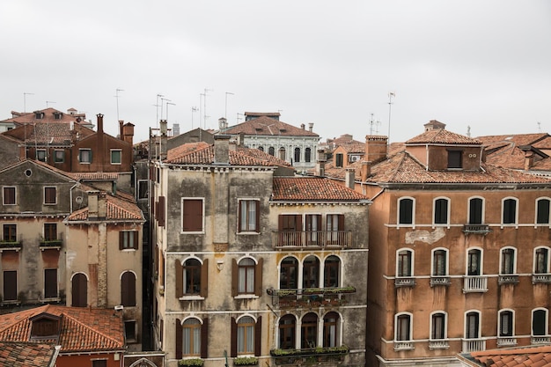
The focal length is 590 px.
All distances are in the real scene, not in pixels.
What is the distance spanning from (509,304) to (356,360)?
9.02 metres

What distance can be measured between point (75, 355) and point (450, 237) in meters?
19.8

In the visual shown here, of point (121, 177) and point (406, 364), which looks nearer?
point (406, 364)

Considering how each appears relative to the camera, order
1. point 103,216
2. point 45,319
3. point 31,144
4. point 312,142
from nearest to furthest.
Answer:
point 45,319 < point 103,216 < point 31,144 < point 312,142

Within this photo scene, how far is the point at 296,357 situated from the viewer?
30.2 meters

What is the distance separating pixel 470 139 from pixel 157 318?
2003cm

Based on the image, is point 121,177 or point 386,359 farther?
point 121,177

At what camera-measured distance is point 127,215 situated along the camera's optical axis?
33312 mm

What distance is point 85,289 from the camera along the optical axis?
108 feet

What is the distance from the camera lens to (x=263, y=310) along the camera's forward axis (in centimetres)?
3000

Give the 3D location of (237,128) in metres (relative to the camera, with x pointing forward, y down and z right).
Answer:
(64.38, -5.92, -4.15)

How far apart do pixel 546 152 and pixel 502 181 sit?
1527cm

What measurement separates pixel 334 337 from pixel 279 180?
8.69m

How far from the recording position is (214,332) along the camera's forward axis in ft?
97.0

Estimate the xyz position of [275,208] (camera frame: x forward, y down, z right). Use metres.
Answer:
(29.83, 1.24, 0.02)

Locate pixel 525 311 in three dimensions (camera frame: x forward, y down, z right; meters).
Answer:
(32.72, 7.08, 13.80)

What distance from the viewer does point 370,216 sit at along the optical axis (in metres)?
33.7

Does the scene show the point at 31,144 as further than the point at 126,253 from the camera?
Yes

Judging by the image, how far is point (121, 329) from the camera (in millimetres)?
29984

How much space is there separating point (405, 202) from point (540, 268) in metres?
9.00

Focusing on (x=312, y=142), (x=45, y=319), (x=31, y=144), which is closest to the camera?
(x=45, y=319)

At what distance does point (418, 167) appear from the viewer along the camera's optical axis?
1280 inches

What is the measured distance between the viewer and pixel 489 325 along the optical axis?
32281 millimetres
